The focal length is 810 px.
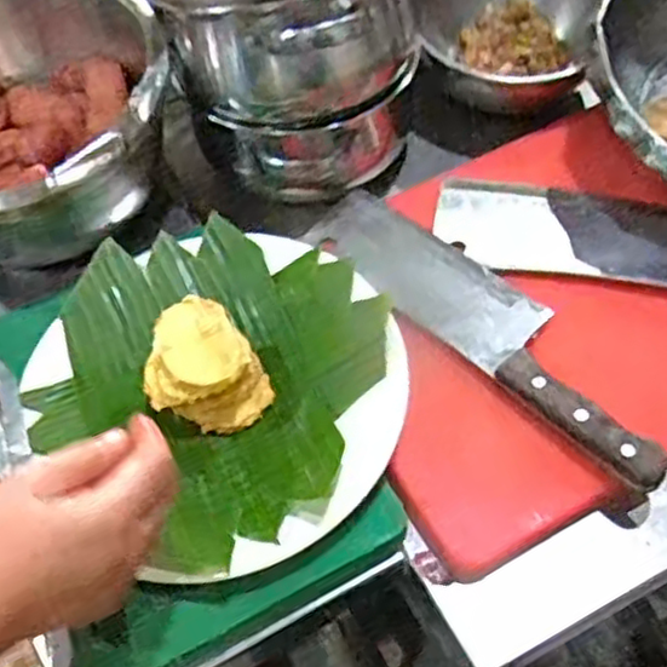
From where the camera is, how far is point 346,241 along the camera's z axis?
654 mm

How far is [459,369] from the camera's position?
559mm

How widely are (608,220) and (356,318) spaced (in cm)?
22.5

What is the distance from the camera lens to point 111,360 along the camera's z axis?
0.57m

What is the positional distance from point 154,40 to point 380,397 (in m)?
0.34

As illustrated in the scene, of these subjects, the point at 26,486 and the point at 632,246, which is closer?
the point at 26,486

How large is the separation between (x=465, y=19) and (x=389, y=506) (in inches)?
20.31

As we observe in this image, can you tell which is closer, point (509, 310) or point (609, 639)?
point (509, 310)

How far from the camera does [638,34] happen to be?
27.16 inches

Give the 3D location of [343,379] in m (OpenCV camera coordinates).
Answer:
(0.007, 0.031, 0.526)

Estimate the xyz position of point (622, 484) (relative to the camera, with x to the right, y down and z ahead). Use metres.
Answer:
(0.185, 0.097, 0.499)

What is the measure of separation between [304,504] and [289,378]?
0.10 metres

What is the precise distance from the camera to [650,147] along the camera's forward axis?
0.58 metres

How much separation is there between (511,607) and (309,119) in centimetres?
39.4

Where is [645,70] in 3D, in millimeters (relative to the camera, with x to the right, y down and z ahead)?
(264, -217, 705)

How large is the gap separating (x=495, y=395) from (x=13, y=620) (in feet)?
1.07

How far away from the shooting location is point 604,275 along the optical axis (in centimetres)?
60.1

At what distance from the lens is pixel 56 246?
668 mm

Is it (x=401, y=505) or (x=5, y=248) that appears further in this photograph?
(x=5, y=248)

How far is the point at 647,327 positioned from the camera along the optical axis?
59.2 centimetres

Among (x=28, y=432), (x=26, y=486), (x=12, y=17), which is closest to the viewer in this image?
(x=26, y=486)

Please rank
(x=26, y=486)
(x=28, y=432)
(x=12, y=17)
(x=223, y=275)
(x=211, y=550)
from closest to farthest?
(x=26, y=486) → (x=211, y=550) → (x=28, y=432) → (x=223, y=275) → (x=12, y=17)

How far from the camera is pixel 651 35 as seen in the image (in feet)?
2.30
